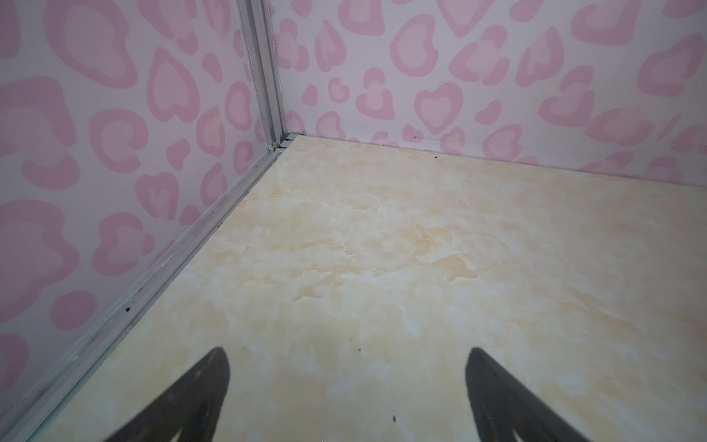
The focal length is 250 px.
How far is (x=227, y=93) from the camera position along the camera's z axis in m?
0.377

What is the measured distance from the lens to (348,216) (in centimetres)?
30.2

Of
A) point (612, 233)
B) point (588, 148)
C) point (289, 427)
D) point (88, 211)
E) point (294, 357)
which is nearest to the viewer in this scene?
point (289, 427)

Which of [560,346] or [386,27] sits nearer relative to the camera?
[560,346]

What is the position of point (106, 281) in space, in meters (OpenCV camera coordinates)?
(-0.249, 0.059, 0.259)

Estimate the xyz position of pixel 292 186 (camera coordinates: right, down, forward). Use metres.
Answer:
(-0.071, -0.045, 0.344)

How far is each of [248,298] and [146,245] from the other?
0.169 m

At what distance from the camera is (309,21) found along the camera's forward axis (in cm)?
37.7

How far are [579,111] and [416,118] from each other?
226mm

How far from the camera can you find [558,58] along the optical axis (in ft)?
1.075

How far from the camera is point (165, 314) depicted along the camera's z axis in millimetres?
216

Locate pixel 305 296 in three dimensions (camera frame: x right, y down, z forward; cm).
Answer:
(-3.6, 6.4, 22.7)

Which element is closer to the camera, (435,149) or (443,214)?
(443,214)

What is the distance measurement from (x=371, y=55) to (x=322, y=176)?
0.196 meters

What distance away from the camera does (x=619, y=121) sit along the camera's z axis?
0.350 meters

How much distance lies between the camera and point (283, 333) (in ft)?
0.666

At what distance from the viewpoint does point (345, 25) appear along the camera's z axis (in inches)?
14.51

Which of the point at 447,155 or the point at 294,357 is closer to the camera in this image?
the point at 294,357

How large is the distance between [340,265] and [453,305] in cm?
11.0

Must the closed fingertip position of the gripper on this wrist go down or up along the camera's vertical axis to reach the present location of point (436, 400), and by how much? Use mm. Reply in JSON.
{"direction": "down", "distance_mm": 65}

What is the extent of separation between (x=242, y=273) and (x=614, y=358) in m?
0.316

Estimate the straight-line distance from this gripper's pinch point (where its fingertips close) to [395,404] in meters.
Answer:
0.107

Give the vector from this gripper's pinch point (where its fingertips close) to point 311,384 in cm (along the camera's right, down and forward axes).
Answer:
(-2.3, 5.9, 8.4)

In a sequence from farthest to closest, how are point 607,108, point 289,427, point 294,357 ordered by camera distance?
point 607,108 → point 294,357 → point 289,427

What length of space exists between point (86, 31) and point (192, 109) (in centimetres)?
11.5

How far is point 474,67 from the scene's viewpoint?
1.170 feet

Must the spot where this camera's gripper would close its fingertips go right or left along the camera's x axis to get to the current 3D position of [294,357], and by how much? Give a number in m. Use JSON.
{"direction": "left", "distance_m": 0.038}
